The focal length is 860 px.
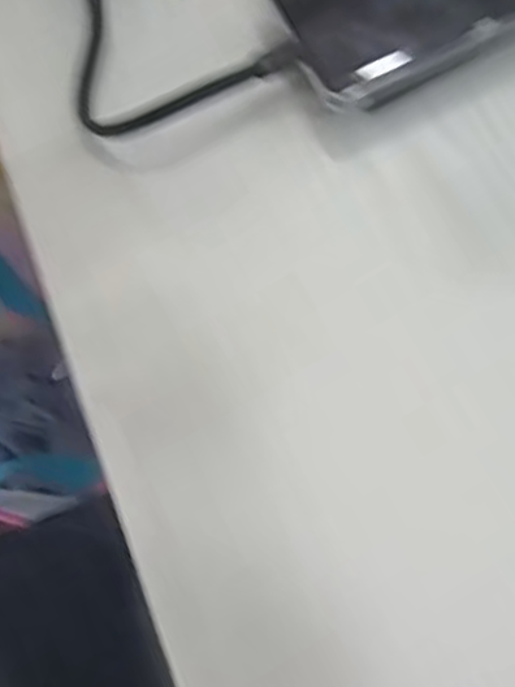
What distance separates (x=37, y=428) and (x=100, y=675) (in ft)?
1.867

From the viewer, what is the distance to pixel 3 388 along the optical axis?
100.6cm

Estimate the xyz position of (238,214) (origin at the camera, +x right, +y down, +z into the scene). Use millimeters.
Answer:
(-8, -53, 352)

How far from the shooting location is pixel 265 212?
0.352m

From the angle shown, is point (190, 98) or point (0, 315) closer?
point (190, 98)

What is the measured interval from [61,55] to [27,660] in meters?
0.307

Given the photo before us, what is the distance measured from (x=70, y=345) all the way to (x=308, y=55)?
0.155 meters

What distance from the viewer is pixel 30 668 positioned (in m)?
0.472

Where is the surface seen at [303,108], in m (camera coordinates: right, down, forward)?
(0.020, -0.101, 0.361)

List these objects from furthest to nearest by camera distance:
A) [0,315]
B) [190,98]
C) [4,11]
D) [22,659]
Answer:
1. [0,315]
2. [22,659]
3. [4,11]
4. [190,98]

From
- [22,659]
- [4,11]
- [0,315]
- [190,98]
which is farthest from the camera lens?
[0,315]

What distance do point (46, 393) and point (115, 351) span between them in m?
0.696

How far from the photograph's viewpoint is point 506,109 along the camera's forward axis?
355 millimetres

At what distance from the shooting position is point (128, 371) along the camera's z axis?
33.9 cm

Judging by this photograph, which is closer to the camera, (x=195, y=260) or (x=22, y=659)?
(x=195, y=260)

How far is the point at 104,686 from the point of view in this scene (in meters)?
0.462

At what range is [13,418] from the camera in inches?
39.56

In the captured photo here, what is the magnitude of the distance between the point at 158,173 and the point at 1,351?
0.703 metres

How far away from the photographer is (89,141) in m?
0.367

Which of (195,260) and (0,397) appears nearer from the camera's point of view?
(195,260)

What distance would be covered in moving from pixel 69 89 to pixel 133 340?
0.391 feet

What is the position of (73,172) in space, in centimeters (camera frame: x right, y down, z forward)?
(-7.8, -7.2, 36.3)

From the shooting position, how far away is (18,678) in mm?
471
